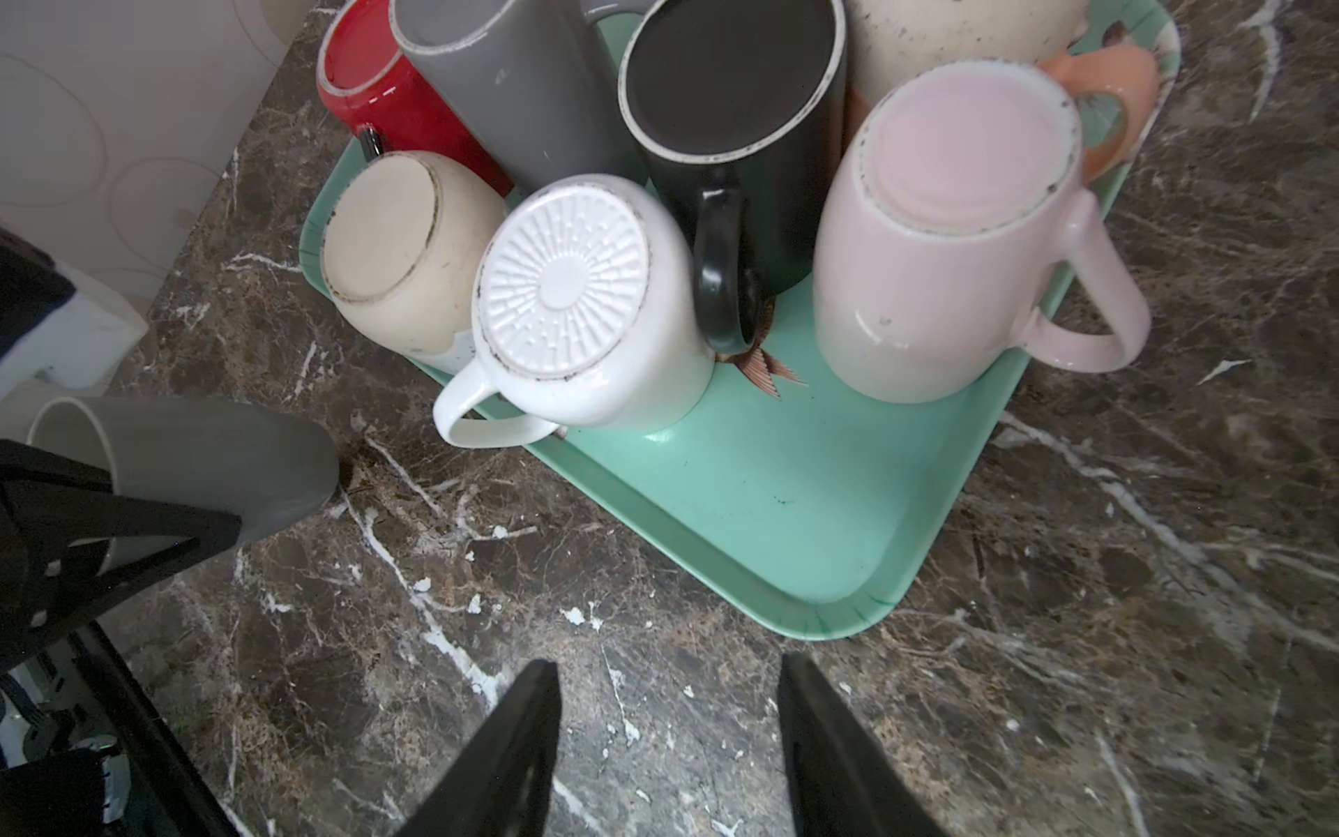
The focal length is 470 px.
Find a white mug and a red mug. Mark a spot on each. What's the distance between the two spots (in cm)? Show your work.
White mug: at (588, 338), depth ≈ 16.6 cm
Red mug: at (374, 88), depth ≈ 23.6 cm
Gap across the image ≈ 17.7 cm
Depth gap = 23.6 - 16.6 = 7.0 cm
Total distance = √(gap across the image² + depth gap²) = √(17.7² + 7.0²) = 19.0 cm
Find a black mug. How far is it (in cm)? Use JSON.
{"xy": [732, 71], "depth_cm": 16.0}
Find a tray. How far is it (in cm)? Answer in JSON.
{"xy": [797, 495], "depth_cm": 21.8}
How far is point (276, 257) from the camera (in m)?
0.382
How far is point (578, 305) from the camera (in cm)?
17.0
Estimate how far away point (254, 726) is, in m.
0.295
